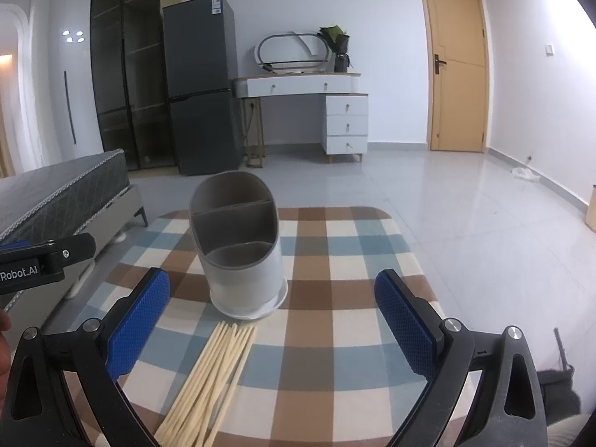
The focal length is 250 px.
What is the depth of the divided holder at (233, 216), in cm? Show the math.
True size ~ 20.3 cm
Edge pixels: (227, 171), (247, 319)
Size in the image = sqrt((247 - 227)**2 + (319 - 171)**2) = 149 px
Depth = focal length * true size / size in the image = 250 * 20.3 / 149 = 34.1 cm
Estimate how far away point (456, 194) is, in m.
1.363
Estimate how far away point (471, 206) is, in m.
1.215
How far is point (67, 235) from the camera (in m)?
0.697
